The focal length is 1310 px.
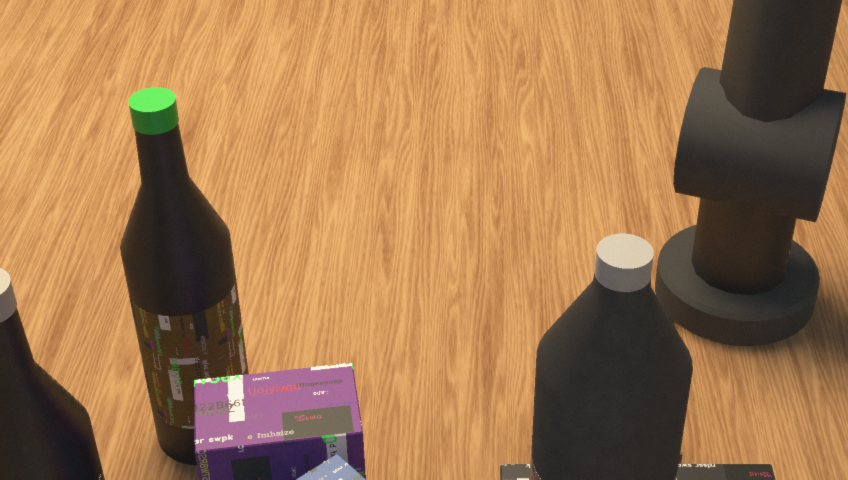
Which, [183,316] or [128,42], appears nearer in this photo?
[183,316]

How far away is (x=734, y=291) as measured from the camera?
109.0cm

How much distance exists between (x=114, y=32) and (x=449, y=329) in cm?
65.2

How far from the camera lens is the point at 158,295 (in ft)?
2.93

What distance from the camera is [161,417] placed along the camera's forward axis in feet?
3.20

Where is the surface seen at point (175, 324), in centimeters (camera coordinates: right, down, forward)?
(-17.2, 5.8, 90.8)

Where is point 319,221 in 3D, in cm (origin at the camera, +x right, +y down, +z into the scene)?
(-9.9, -1.7, 123.7)

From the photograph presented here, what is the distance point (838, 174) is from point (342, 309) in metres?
0.52

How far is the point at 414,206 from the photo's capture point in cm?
125.4

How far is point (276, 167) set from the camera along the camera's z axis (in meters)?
1.31

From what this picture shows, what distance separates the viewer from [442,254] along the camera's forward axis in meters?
1.20

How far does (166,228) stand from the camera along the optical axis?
0.87m

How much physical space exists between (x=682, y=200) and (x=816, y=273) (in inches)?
7.06

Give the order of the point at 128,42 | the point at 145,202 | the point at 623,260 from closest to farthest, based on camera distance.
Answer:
the point at 623,260, the point at 145,202, the point at 128,42

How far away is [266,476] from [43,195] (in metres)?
0.58

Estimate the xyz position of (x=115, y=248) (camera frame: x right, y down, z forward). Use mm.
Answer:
(-284, 8, 1209)

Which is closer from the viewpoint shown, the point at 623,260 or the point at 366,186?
the point at 623,260

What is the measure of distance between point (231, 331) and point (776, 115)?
0.44 meters

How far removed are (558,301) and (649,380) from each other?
1.424ft

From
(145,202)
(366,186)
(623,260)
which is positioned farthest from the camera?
(366,186)

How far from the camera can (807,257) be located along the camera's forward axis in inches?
44.40

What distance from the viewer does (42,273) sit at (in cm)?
118.1
